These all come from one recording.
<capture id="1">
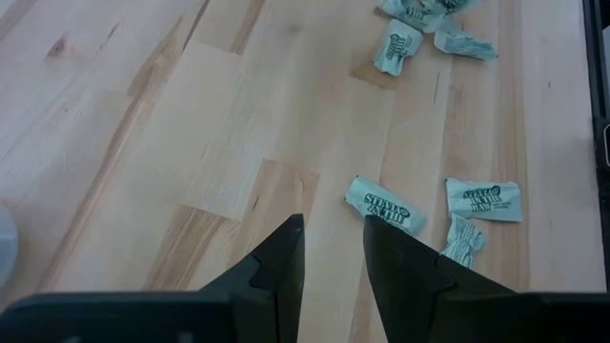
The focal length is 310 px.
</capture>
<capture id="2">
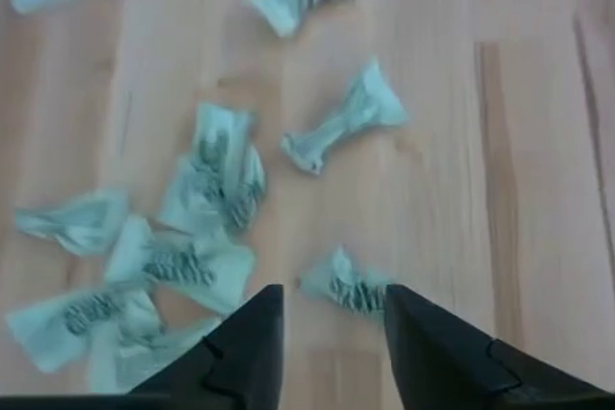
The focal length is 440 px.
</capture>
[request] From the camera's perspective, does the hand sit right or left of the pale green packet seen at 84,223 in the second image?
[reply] Right.
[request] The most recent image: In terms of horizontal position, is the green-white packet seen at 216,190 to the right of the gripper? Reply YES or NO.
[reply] NO.
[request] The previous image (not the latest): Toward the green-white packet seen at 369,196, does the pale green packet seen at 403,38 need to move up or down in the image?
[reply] Down.
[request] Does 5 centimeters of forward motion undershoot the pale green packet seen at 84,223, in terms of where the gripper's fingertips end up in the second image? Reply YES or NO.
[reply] YES.
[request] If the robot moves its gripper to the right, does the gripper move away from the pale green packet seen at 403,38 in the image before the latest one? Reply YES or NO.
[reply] NO.
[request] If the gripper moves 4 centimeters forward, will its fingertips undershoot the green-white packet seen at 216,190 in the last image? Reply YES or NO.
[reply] YES.
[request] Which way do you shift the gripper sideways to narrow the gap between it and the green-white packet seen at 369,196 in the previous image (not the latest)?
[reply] Right.
